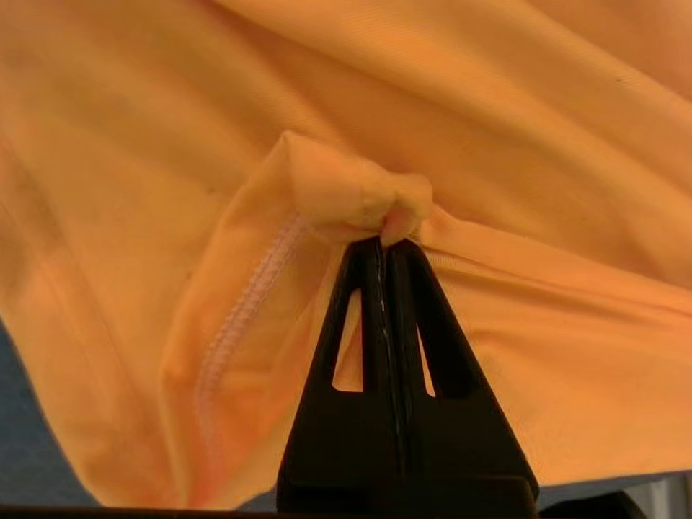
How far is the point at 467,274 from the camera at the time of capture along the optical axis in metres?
0.137

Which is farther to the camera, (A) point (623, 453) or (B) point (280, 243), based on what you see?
(A) point (623, 453)

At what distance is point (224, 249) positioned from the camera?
124 millimetres

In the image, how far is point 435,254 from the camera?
132 millimetres

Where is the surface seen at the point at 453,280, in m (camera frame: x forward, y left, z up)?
(0.136, -0.031, -0.006)

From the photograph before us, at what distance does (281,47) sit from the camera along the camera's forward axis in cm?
11.3

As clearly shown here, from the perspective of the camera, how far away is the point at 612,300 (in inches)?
5.78

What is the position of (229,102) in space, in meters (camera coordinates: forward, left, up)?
(0.116, 0.029, 0.039)

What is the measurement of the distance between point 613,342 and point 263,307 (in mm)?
115

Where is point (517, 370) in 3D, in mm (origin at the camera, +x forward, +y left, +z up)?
(155, -57, -37)

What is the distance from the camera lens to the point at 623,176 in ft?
0.448

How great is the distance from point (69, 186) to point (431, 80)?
0.311 ft

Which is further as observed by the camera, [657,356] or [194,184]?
[657,356]

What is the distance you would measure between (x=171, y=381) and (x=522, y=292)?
10.5cm

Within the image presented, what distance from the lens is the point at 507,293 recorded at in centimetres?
14.1

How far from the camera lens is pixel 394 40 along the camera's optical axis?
0.375ft

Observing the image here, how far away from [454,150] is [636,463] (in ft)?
0.456

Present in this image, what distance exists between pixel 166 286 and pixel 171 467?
0.183 feet

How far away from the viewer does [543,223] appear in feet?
0.457

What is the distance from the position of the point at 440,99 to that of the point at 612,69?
1.90 inches

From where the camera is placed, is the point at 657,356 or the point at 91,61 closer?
the point at 91,61
